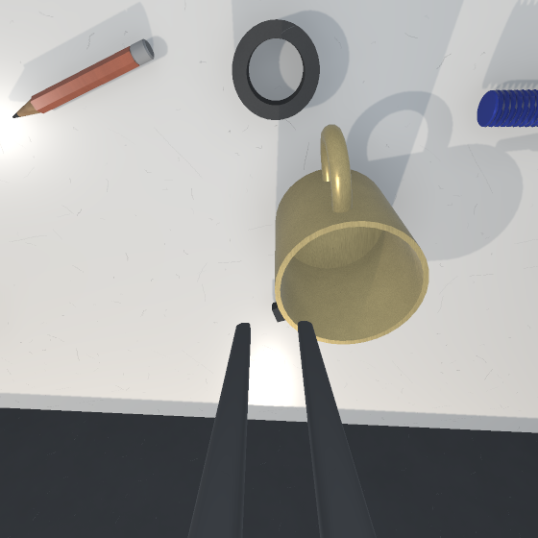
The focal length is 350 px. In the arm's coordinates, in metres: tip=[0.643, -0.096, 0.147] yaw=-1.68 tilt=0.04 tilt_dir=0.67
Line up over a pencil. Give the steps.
Pencil: at (88, 79)
Going straight down, the gripper lands at: (275, 185)
Error right in the image ≈ -0.107 m
Error up in the image ≈ 0.069 m
Image right, in the arm's axes = (cos(yaw), sin(yaw)) = (cos(-1.68), sin(-1.68)) = (-0.109, -0.994)
Image up, in the arm's axes = (-sin(yaw), cos(yaw)) = (0.994, -0.109)
Move = error right × image right + error up × image up = -0.107 × (-0.109, -0.994) + 0.069 × (0.994, -0.109) = (0.080, 0.099) m
Goal = tip + move = (0.643, -0.096) + (0.080, 0.099) = (0.723, 0.003) m
Length of the move = √(0.080² + 0.099²) = 0.127 m
Lined up before the move (within 0.02 m)? 0.127 ≥ 0.02, so no
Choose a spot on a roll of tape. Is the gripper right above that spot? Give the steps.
Roll of tape: at (241, 63)
Going straight down, the gripper lands at: (275, 185)
Error right in the image ≈ -0.017 m
Error up in the image ≈ 0.075 m
Image right, in the arm's axes = (cos(yaw), sin(yaw)) = (cos(-1.68), sin(-1.68)) = (-0.109, -0.994)
Image up, in the arm's axes = (-sin(yaw), cos(yaw)) = (0.994, -0.109)
Move = error right × image right + error up × image up = -0.017 × (-0.109, -0.994) + 0.075 × (0.994, -0.109) = (0.076, 0.009) m
Goal = tip + move = (0.643, -0.096) + (0.076, 0.009) = (0.719, -0.087) m
Length of the move = √(0.076² + 0.009²) = 0.077 m
Lined up (within 0.02 m)? 0.077 ≥ 0.02, so no
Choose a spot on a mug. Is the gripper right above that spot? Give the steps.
Mug: at (345, 263)
Going straight down, the gripper lands at: (275, 185)
Error right in the image ≈ 0.053 m
Error up in the image ≈ -0.064 m
Image right, in the arm's axes = (cos(yaw), sin(yaw)) = (cos(-1.68), sin(-1.68)) = (-0.109, -0.994)
Image up, in the arm's axes = (-sin(yaw), cos(yaw)) = (0.994, -0.109)
Move = error right × image right + error up × image up = 0.053 × (-0.109, -0.994) + (-0.064) × (0.994, -0.109) = (-0.069, -0.046) m
Goal = tip + move = (0.643, -0.096) + (-0.069, -0.046) = (0.574, -0.142) m
Length of the move = √((-0.069)² + (-0.046)²) = 0.083 m
Lined up (within 0.02 m)? 0.083 ≥ 0.02, so no
